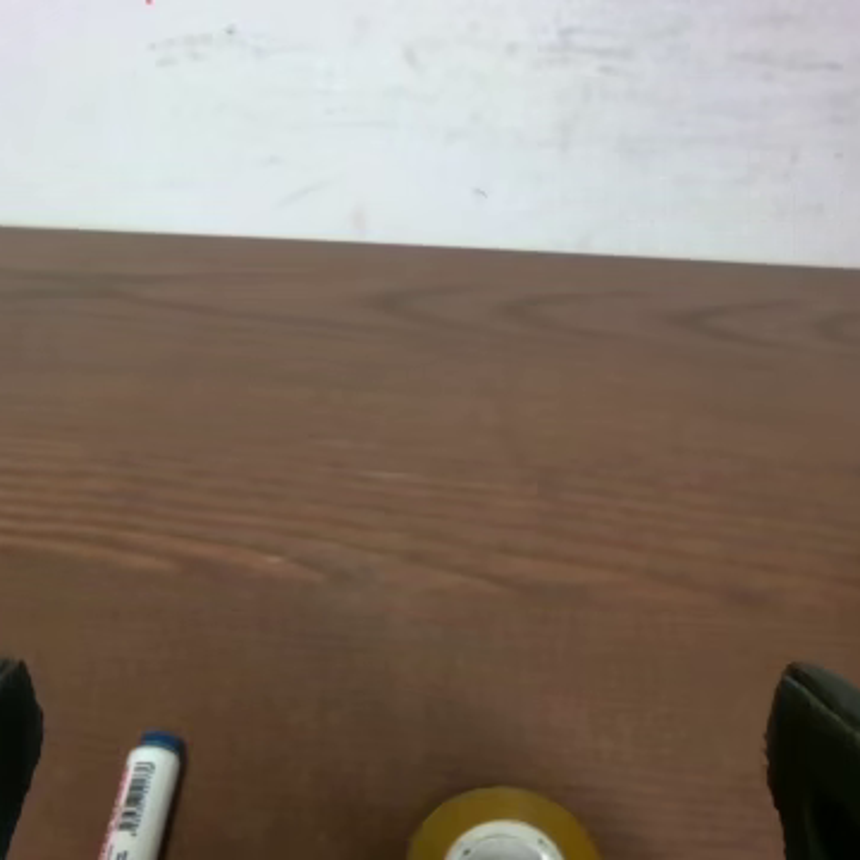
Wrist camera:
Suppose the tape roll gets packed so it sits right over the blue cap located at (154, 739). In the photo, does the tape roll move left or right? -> left
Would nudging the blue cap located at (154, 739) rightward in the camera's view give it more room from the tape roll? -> no
